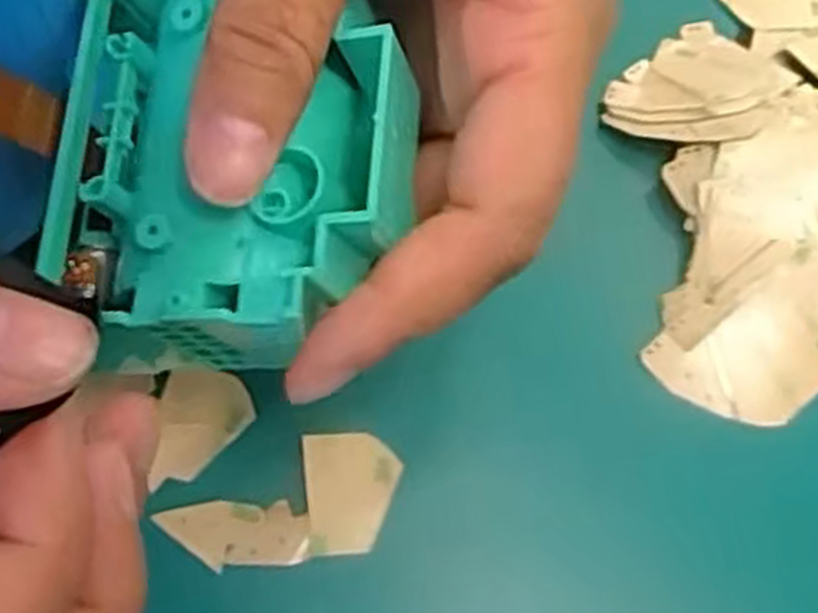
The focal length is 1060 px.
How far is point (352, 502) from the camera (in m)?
0.261
